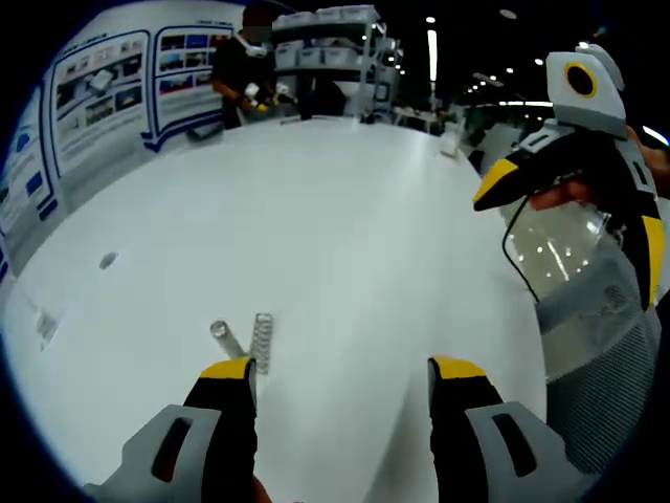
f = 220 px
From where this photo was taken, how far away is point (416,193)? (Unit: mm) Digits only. 414
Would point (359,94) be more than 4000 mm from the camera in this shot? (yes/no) no
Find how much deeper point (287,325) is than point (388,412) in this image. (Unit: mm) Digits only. 51
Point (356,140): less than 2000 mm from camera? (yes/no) yes
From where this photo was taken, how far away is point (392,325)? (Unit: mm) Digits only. 190
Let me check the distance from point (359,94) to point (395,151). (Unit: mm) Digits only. 1634
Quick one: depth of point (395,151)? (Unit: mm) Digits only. 675
